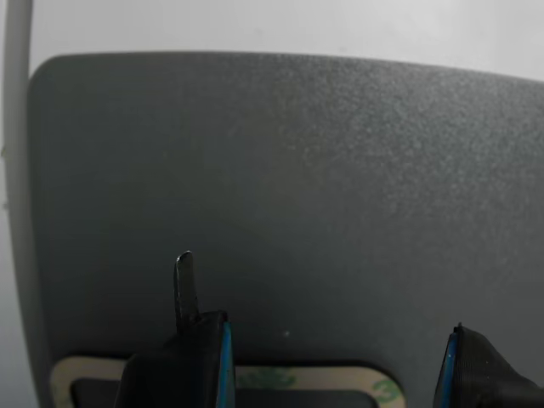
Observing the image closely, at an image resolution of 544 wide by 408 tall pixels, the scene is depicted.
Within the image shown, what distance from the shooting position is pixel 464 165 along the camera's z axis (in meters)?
0.203

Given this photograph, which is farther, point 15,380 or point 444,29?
point 15,380

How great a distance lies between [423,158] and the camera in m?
0.204

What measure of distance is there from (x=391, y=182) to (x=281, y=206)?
0.041m

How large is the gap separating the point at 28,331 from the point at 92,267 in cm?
5.2

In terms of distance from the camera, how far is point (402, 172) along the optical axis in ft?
0.675

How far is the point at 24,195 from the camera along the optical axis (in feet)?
0.721

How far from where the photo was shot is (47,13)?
19.8 centimetres

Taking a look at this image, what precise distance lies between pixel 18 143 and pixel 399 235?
15.5 cm

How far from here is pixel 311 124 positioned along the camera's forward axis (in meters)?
0.204

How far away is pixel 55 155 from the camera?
21.4cm

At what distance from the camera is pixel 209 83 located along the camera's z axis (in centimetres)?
20.3

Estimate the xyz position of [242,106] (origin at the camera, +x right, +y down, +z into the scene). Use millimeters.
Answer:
(-14, -39, 204)

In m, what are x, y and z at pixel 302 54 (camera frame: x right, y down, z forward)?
(0.007, -0.057, 0.198)

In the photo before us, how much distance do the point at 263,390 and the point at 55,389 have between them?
0.325 ft

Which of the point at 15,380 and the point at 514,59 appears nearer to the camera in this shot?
the point at 514,59

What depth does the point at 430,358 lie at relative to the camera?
225 mm

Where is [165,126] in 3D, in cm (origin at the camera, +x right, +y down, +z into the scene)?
(-4.2, -3.3, 20.8)

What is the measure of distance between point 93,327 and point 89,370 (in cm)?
2.1

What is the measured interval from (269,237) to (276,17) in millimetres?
80
